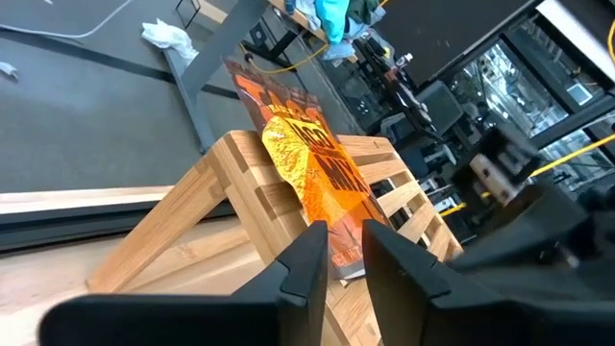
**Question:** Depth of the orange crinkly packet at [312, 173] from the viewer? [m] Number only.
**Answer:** 0.151

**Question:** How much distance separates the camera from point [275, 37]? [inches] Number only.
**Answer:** 125.8

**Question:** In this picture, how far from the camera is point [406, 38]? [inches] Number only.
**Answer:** 125.4

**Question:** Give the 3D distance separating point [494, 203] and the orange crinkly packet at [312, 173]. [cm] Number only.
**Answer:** 13.1

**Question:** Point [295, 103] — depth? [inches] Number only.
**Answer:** 7.2

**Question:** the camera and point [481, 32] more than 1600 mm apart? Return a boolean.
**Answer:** true

